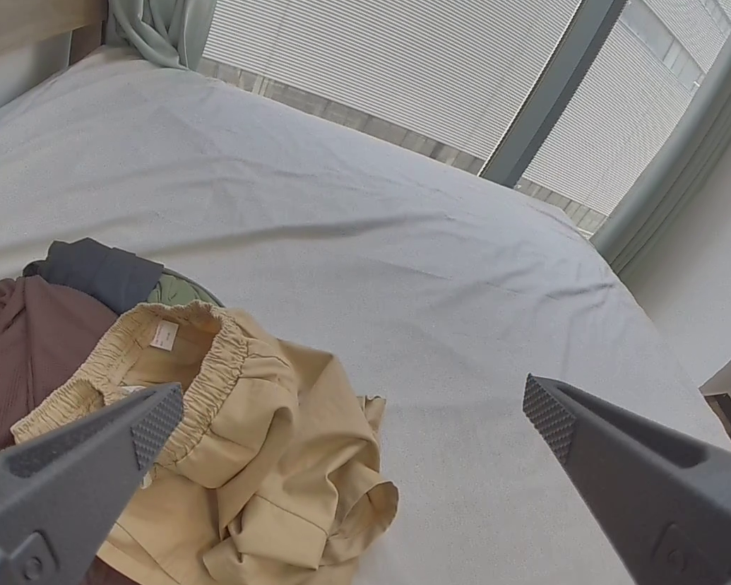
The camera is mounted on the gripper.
Which sits in front relative to the camera, point (633, 318) or point (332, 206)? point (332, 206)
Which of the two, point (8, 263) or point (221, 417), is further from the camera? point (8, 263)
Need depth of point (255, 347) from the camera. [centimeters] Leave out the unit. 30.1
How far does point (673, 270) lie from the point of view of this shot in centimeters? Leave out the unit. 166.9
How far into the scene is point (484, 461), counting from the camera in centimeters? Leave out the unit. 49.3
